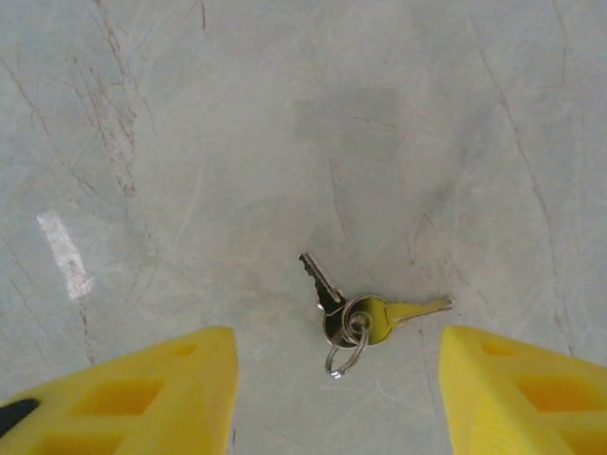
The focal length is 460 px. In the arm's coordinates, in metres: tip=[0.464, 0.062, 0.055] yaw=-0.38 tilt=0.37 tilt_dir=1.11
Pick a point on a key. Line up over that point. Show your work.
Key: at (317, 285)
Where the gripper would land: (333, 296)
Gap right in the picture ≈ -0.004 m
Gap up in the picture ≈ 0.003 m
Picture right, in the arm's axes = (cos(yaw), sin(yaw)) = (cos(-0.38), sin(-0.38)) = (0.929, -0.371)
Picture up, in the arm's axes = (-sin(yaw), cos(yaw)) = (0.371, 0.929)
Move = gap right × picture right + gap up × picture up = -0.004 × (0.929, -0.371) + 0.003 × (0.371, 0.929) = (-0.003, 0.004) m
New position = tip + move = (0.464, 0.062) + (-0.003, 0.004) = (0.461, 0.066) m
Length of the move = √((-0.003)² + 0.004²) = 0.005 m
Lined up to begin with (within 0.02 m)? 0.005 < 0.02, so yes
